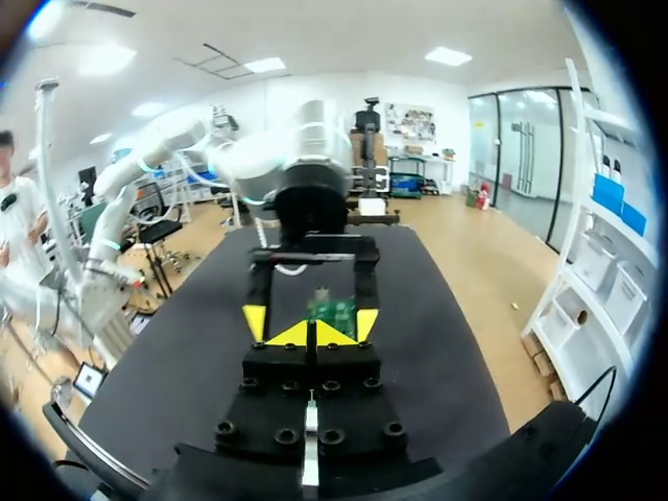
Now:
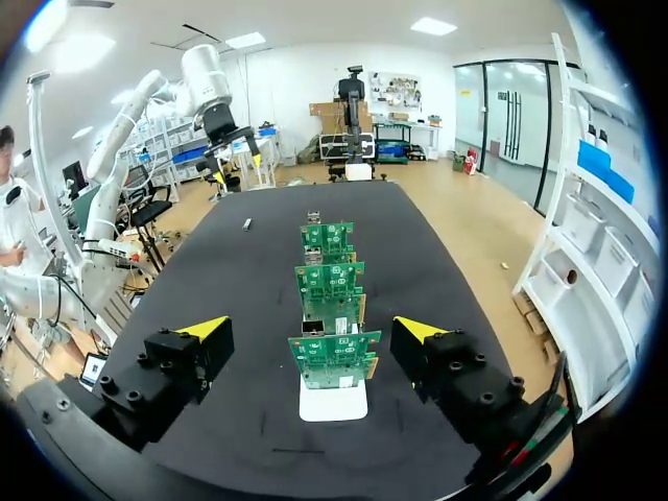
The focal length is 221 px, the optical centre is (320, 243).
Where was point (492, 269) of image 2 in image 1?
[502, 310]
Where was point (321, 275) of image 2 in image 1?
moved
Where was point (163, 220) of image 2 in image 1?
[172, 240]
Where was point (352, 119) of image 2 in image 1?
[367, 152]
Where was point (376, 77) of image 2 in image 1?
[392, 109]
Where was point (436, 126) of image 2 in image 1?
[450, 160]
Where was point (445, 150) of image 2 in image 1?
[458, 185]
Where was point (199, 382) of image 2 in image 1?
on the gripper
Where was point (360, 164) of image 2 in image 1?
[374, 198]
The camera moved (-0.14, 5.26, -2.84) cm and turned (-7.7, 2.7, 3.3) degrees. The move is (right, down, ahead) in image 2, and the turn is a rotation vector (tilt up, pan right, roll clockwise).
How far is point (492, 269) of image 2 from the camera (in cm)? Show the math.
In image 1: (502, 310)
Lens distortion: too large to triangulate
Estimated depth ≈ 129.5 cm
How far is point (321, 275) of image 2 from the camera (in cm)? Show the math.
In image 1: it moved, so can't triangulate
Estimated depth ≈ 20.6 cm
